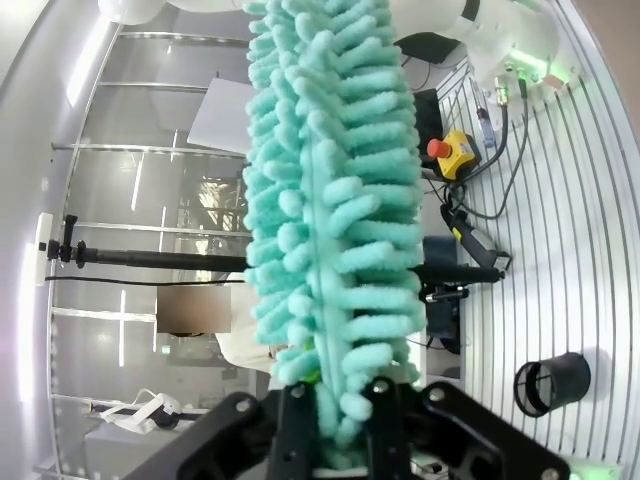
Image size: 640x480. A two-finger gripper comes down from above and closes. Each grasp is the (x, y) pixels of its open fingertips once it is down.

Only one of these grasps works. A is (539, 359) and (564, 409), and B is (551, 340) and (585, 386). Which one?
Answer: A

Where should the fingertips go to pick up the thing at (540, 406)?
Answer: [[546, 355], [557, 413]]

